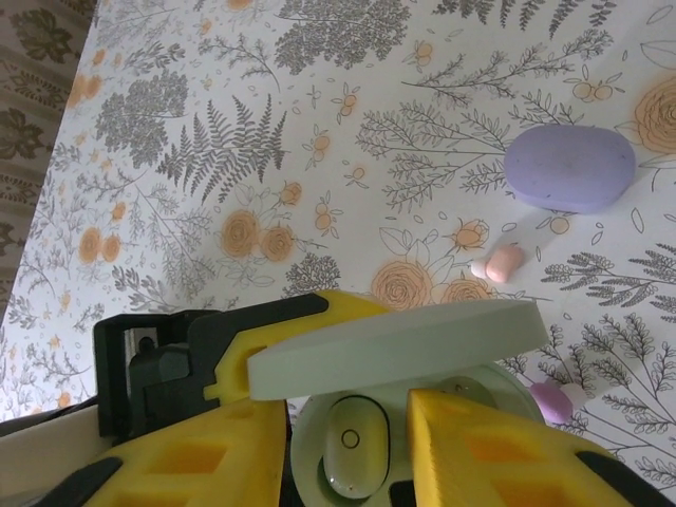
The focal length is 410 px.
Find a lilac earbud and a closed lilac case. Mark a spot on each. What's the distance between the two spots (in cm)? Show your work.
Lilac earbud: at (555, 401), depth: about 19.8 cm
Closed lilac case: at (570, 167), depth: about 20.0 cm
Offset in the image plane: about 11.4 cm
Depth offset = 20.0 - 19.8 = 0.2 cm
Straight-line distance = sqrt(offset in the image plane^2 + depth offset^2) = sqrt(11.4^2 + 0.2^2) = 11.4 cm
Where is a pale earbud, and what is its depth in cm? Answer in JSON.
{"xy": [355, 448], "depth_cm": 9.2}
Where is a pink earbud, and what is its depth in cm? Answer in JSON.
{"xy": [505, 264], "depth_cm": 22.1}
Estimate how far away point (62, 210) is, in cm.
48.4
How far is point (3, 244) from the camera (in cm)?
56.4
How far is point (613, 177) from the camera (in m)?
0.191
